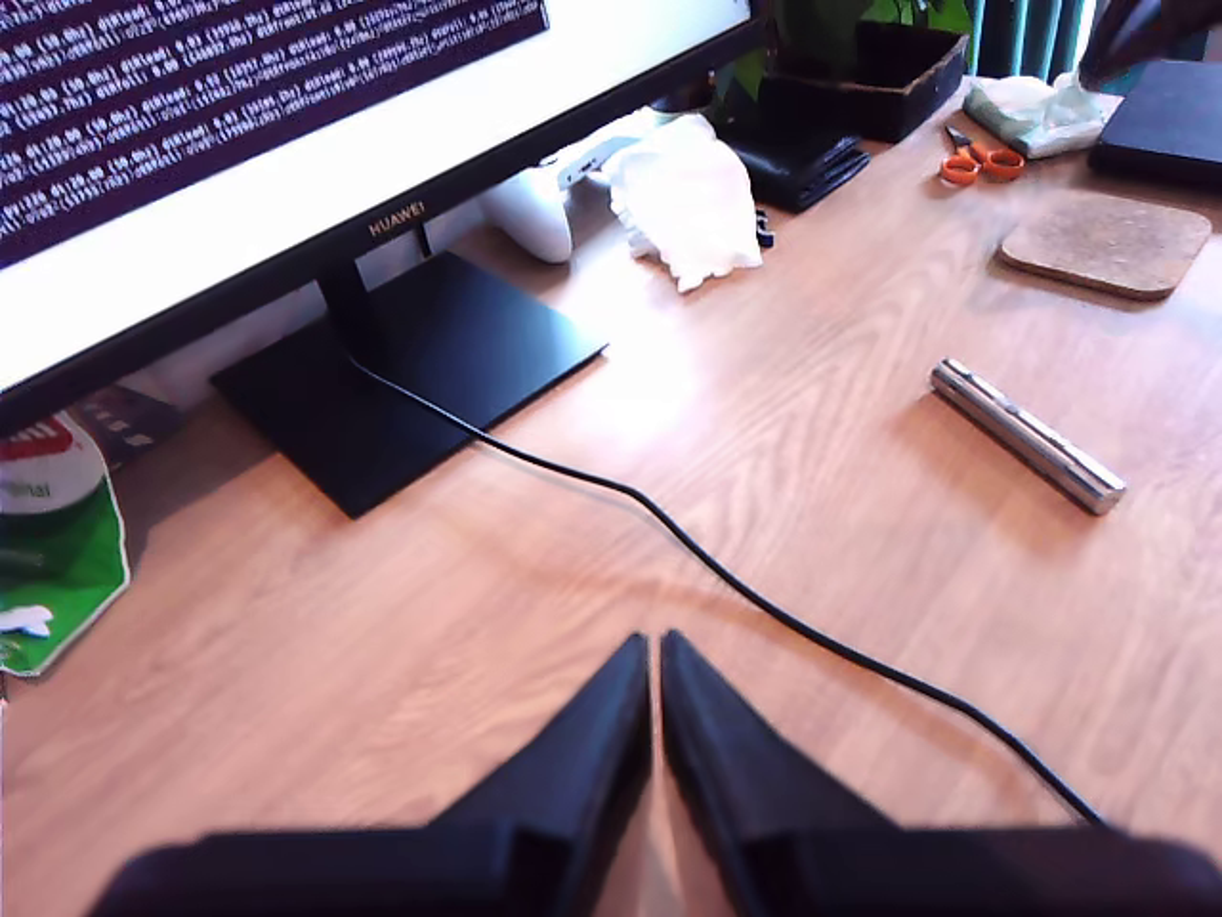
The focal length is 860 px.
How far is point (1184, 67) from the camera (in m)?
0.628
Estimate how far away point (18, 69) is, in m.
0.308
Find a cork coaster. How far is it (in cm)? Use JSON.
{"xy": [1106, 237], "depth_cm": 52.7}
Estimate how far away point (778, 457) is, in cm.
43.9
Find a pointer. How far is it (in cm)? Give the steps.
Pixel: (1024, 434)
Opposite edges: (933, 368), (1114, 503)
Span in pixels = √((1114 − 933)² + (503 − 368)²) = 226 px
Physical span ≈ 11.0 cm
Depth = focal length × physical span / span in pixels = 860 × 11.0 / 226 = 41.9 cm
